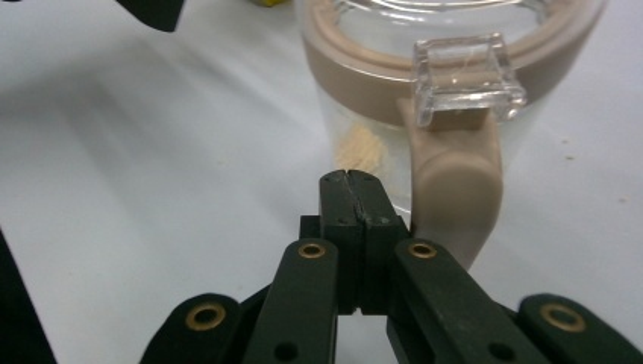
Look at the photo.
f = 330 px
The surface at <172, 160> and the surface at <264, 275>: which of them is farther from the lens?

the surface at <172, 160>

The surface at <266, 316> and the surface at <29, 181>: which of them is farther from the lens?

the surface at <29, 181>

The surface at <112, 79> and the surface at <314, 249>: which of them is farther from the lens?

the surface at <112, 79>

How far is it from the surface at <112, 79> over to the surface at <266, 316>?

27.5 cm

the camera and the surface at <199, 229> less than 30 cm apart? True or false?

true

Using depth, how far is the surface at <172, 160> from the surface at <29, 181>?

10.3 cm

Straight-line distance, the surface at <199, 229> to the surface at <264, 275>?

4.6 cm

